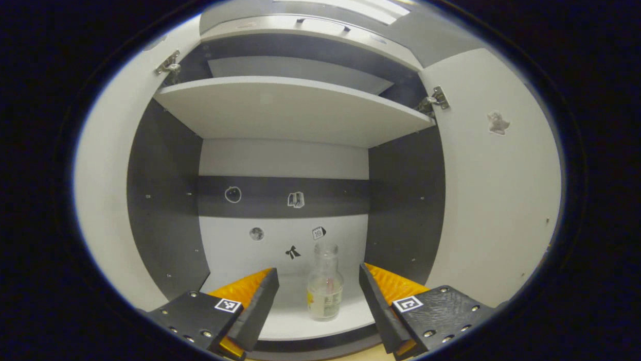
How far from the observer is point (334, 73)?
189mm

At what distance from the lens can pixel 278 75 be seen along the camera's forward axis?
18.9 cm

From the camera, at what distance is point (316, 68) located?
0.579ft

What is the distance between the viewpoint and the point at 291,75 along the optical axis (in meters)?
0.192

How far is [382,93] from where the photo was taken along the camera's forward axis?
23.5cm

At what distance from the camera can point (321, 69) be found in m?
0.179

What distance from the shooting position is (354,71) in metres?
0.182

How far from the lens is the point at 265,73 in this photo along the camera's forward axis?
18.1 cm

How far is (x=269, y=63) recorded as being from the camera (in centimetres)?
15.8
